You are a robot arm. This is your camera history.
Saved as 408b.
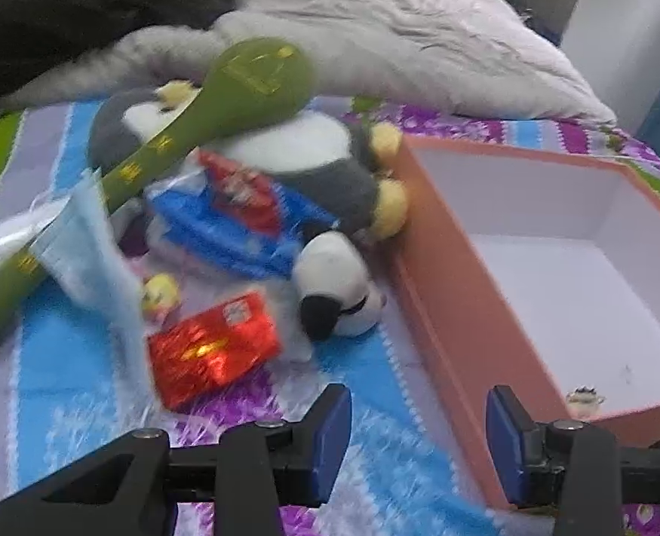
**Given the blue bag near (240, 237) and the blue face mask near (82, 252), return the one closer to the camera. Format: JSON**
{"answer": "blue face mask"}

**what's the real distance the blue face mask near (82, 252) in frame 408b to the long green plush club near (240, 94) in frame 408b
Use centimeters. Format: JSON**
{"answer_cm": 19.9}

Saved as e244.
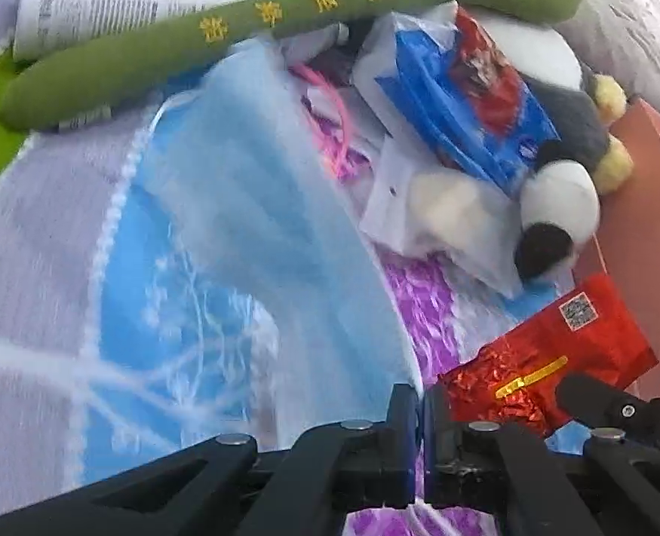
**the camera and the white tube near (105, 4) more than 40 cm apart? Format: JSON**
{"answer": false}

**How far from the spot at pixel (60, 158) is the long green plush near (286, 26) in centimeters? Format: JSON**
{"answer_cm": 14.8}

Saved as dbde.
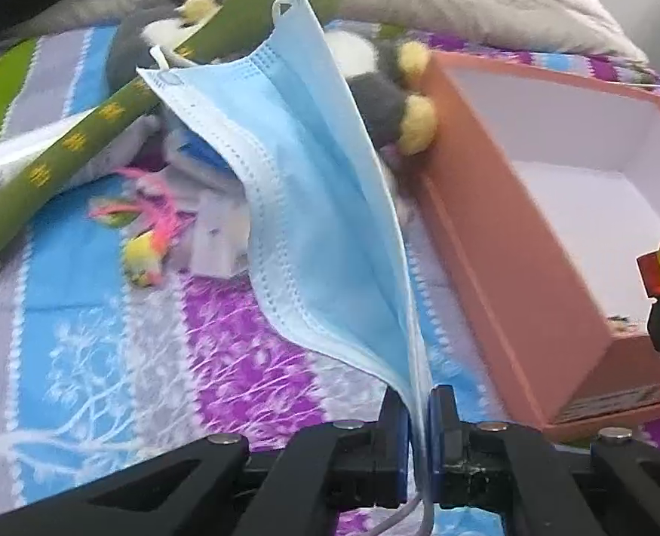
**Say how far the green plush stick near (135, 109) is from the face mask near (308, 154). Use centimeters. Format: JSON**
{"answer_cm": 30.2}

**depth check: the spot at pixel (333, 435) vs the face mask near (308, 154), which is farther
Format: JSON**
{"answer": "face mask near (308, 154)"}

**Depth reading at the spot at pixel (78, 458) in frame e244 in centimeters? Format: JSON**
{"answer_cm": 18.3}

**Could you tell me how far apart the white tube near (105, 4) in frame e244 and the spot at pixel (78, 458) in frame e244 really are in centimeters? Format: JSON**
{"answer_cm": 22.8}

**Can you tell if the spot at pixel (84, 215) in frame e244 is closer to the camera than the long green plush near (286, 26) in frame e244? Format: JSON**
{"answer": true}

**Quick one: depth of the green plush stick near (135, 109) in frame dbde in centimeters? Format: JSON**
{"answer_cm": 40.8}

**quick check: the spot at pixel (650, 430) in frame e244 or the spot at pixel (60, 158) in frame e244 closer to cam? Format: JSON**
{"answer": "spot at pixel (650, 430) in frame e244"}

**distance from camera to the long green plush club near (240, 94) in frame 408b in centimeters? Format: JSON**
{"answer_cm": 48.5}

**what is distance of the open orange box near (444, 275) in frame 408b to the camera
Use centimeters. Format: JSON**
{"answer_cm": 43.4}

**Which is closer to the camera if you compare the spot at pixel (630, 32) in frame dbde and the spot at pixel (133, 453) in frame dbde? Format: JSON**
{"answer": "spot at pixel (133, 453) in frame dbde"}

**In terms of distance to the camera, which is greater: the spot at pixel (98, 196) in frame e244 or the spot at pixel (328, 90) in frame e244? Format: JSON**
{"answer": "spot at pixel (328, 90) in frame e244"}

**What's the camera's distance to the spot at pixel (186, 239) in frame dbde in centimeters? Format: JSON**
{"answer_cm": 40.2}

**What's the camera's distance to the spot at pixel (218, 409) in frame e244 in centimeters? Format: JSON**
{"answer_cm": 23.1}

